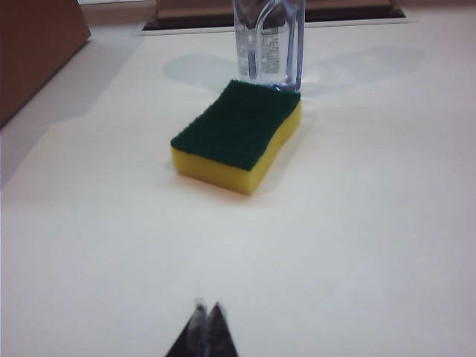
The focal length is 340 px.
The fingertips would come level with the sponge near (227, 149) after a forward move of 6.3in.
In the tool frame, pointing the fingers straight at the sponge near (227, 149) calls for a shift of 0.2in to the left and 1.2in down.
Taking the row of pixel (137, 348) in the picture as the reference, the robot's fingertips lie above it.
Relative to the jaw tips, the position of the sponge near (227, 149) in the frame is higher.
